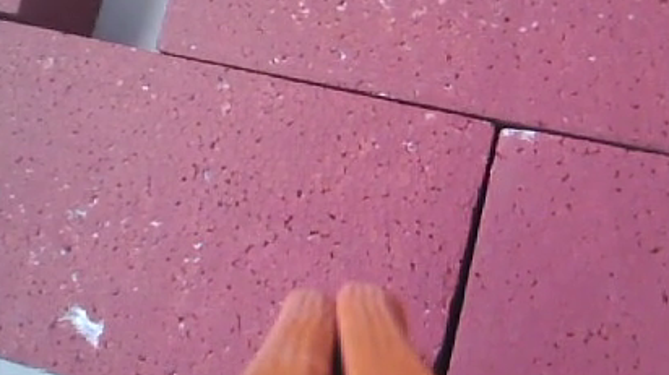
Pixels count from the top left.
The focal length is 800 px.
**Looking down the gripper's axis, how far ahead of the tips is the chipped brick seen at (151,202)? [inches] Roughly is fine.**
Ignoring sideways offset, the chipped brick seen at (151,202) is ahead of the fingertips along the tool axis by 6 in.

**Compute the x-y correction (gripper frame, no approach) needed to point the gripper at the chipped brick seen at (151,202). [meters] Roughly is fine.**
To center the chipped brick seen at (151,202) on the tool axis, the gripper moves 0.07 m left and 0.05 m down.

